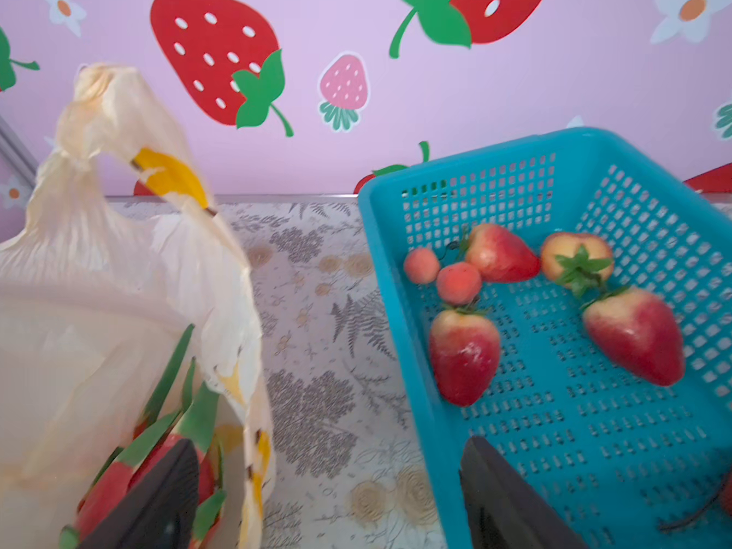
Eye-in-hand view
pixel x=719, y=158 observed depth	46 centimetres.
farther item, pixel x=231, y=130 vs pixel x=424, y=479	Pixel x=231, y=130.
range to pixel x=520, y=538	7 centimetres.
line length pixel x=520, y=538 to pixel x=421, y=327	32 centimetres.
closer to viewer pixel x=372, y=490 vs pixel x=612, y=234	Pixel x=372, y=490.
